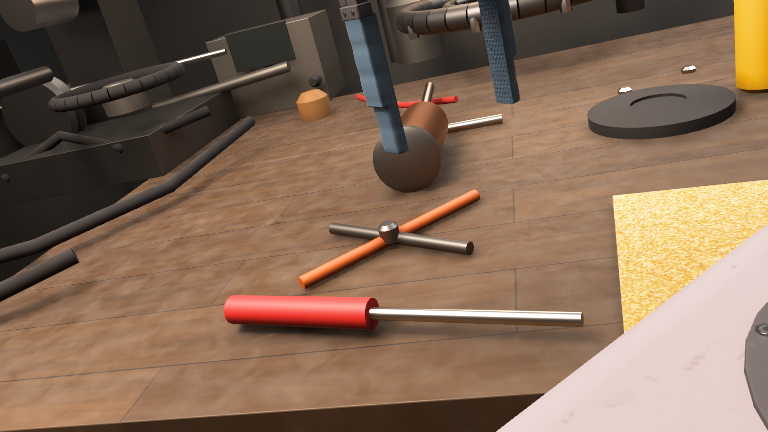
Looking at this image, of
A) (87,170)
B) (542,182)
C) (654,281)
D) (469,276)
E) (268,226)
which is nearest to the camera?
(654,281)

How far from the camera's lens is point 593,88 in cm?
148.6

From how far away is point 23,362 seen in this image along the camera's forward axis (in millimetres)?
895

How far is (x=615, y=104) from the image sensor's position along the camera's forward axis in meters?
1.246

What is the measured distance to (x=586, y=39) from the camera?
9.000 ft

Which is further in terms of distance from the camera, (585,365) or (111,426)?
(111,426)

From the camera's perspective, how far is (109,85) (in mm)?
1716

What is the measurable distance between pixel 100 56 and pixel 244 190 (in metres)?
0.986

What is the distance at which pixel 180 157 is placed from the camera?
1809mm

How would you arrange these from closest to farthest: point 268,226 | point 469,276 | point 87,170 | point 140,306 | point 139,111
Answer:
point 469,276 < point 140,306 < point 268,226 < point 87,170 < point 139,111

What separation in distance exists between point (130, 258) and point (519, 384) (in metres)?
0.848

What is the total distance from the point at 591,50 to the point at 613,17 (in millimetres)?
964

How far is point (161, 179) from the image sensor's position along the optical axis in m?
1.692

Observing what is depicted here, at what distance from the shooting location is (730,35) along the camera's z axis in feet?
5.359

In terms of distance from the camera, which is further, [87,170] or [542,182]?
[87,170]

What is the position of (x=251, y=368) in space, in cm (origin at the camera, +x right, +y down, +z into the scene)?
(-15.7, 18.1, 73.8)

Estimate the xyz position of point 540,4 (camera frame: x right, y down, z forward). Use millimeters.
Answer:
(400, -541, 1595)

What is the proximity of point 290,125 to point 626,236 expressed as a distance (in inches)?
51.93

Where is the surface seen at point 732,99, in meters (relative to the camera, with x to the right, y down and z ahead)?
(0.625, -0.209, 1.119)

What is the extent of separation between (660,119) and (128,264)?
100.1cm

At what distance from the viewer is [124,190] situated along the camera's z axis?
3475 millimetres

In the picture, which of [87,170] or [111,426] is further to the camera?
[87,170]

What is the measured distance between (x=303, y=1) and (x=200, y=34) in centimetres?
55.6
